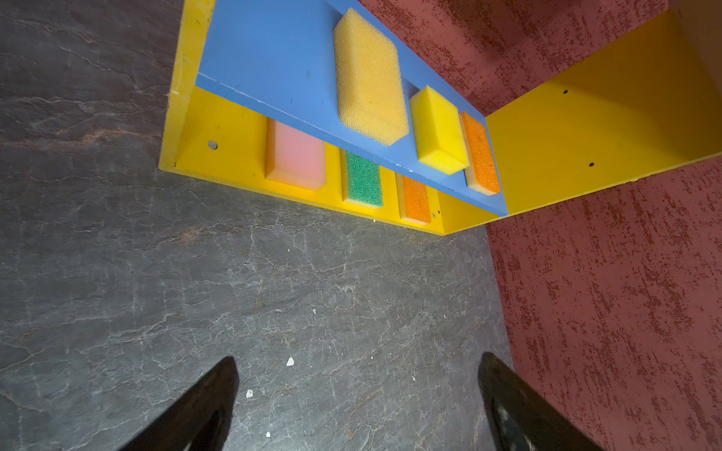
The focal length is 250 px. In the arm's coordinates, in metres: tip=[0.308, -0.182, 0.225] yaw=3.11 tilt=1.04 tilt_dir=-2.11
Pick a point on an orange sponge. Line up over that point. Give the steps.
Orange sponge: at (482, 180)
Where the gripper would land: (212, 350)
Error right in the picture ≈ 0.283 m
Error up in the picture ≈ 0.208 m
Picture right, in the arm's axes = (cos(yaw), sin(yaw)) = (cos(3.11), sin(3.11)) = (-1.000, 0.032)
Picture up, in the arm's axes = (-sin(yaw), cos(yaw)) = (-0.032, -1.000)
Move = error right × picture right + error up × picture up = 0.283 × (-1.000, 0.032) + 0.208 × (-0.032, -1.000) = (-0.290, -0.199) m
Goal = tip + move = (0.308, -0.182) + (-0.290, -0.199) = (0.018, -0.381) m
Distance to move = √((-0.290)² + (-0.199)²) = 0.352 m
Lined up before moving (within 0.02 m)? 0.352 ≥ 0.02, so no
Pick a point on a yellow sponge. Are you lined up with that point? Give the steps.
Yellow sponge: at (372, 107)
Where the gripper would land: (212, 350)
Error right in the picture ≈ 0.054 m
Error up in the picture ≈ 0.187 m
Picture right, in the arm's axes = (cos(yaw), sin(yaw)) = (cos(3.11), sin(3.11)) = (-1.000, 0.032)
Picture up, in the arm's axes = (-sin(yaw), cos(yaw)) = (-0.032, -1.000)
Move = error right × picture right + error up × picture up = 0.054 × (-1.000, 0.032) + 0.187 × (-0.032, -1.000) = (-0.060, -0.185) m
Goal = tip + move = (0.308, -0.182) + (-0.060, -0.185) = (0.248, -0.367) m
Distance to move = √((-0.060)² + (-0.185)²) = 0.194 m
Lined up (within 0.02 m)? 0.194 ≥ 0.02, so no
